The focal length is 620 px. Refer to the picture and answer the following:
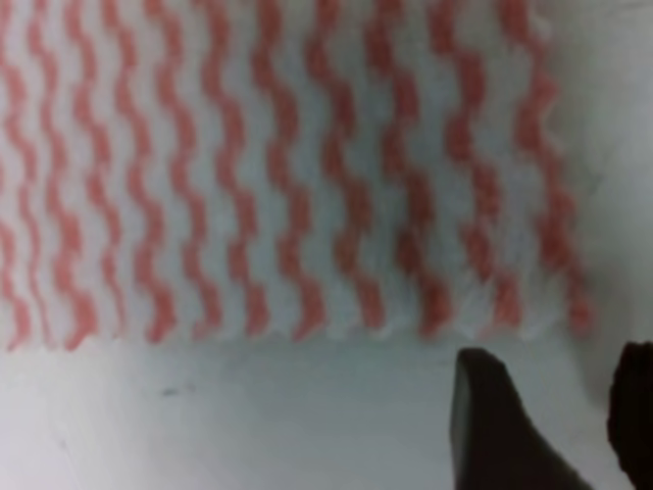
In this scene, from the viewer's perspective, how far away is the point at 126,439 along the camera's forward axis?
180mm

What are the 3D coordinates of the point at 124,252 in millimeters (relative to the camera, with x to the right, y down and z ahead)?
(-52, -3, 170)

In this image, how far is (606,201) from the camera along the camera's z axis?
0.402 ft

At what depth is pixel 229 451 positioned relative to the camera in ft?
0.543

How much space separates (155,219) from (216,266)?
0.072 ft

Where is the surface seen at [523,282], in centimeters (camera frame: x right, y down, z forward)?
(4.4, 0.4, 13.1)

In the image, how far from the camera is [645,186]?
11.9 cm

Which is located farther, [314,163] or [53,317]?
[53,317]

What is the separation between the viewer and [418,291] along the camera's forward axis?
0.455 feet

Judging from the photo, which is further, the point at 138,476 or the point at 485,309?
the point at 138,476

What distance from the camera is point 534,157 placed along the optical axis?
5.00 inches

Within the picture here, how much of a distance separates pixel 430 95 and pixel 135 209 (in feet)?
0.273

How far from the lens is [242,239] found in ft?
0.507

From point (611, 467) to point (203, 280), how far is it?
103mm

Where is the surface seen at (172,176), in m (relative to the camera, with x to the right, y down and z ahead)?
(-0.037, -0.023, 0.162)

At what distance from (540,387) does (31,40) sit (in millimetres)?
159

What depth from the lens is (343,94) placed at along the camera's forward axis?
0.141m

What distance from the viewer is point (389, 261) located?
5.53 inches

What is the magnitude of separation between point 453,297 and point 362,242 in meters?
0.024

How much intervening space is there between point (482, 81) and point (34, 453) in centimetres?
17.1
